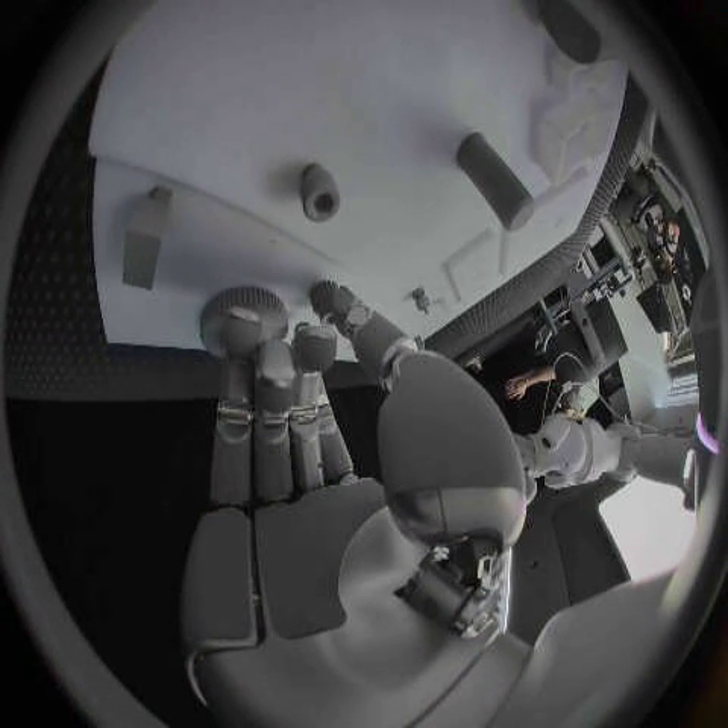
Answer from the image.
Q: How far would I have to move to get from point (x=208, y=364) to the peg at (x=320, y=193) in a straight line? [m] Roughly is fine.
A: 0.17 m
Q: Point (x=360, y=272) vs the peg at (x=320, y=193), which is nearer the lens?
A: The peg at (x=320, y=193)
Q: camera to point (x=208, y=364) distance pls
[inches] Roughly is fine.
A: 6 in
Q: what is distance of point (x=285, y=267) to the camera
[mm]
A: 111 mm
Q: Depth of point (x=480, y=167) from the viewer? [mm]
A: 61 mm
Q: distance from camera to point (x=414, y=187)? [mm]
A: 83 mm
